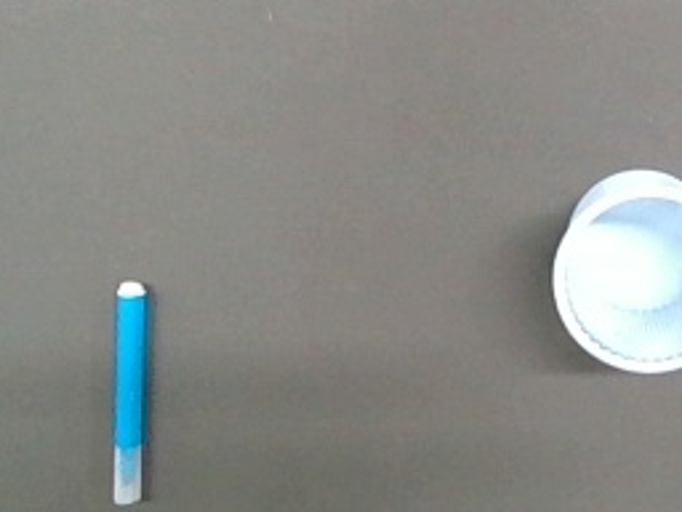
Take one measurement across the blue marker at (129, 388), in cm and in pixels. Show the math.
Physical size ≈ 13.6 cm
Endpoints: (127, 502), (132, 281)
Apparent size = sqrt((132 - 127)^2 + (502 - 281)^2) = 221 px
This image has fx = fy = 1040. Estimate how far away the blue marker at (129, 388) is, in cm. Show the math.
Depth = focal length * physical size / apparent size = 1040 * 13.6 / 221 = 64.0 cm
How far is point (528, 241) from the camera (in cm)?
58.5
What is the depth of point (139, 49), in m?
0.584
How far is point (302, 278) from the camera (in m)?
0.596
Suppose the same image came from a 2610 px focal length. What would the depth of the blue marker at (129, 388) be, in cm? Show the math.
Depth = focal length * physical size / apparent size = 2610 * 13.6 / 221 = 160.6 cm
